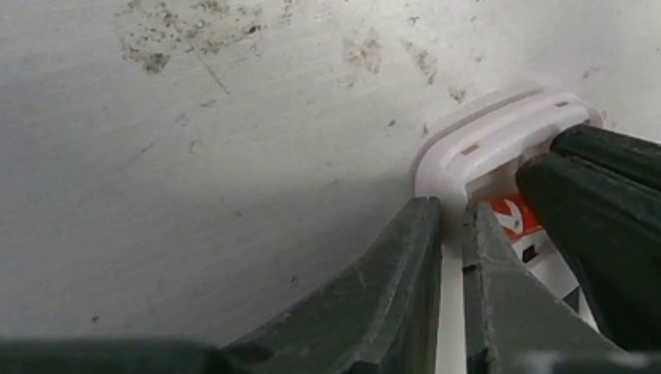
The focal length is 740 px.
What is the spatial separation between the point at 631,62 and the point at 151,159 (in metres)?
0.14

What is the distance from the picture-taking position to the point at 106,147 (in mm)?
112

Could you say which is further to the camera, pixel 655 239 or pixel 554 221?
pixel 554 221

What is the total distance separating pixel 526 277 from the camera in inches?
3.88

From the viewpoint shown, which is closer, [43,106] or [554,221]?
[43,106]

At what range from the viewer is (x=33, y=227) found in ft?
0.36

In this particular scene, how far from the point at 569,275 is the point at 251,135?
0.09 m

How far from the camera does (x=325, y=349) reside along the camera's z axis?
7.8 centimetres

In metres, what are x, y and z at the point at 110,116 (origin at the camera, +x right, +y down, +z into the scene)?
(-0.030, -0.010, 0.110)

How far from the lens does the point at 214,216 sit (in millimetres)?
128

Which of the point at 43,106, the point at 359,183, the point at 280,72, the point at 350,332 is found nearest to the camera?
the point at 350,332

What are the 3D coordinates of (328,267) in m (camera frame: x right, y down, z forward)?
(0.000, 0.016, 0.150)

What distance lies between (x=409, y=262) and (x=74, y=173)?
1.88 inches

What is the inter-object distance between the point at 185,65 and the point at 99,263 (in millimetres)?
32

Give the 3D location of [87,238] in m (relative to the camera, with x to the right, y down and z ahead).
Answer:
(-0.034, 0.007, 0.115)

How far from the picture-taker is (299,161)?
0.443 ft

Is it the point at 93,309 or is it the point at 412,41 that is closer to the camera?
the point at 93,309

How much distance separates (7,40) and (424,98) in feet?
0.25

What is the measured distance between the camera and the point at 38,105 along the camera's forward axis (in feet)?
0.34

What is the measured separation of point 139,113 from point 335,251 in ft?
0.17

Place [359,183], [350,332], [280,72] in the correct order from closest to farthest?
[350,332]
[280,72]
[359,183]

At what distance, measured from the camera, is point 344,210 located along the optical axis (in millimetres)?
147

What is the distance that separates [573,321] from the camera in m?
0.08
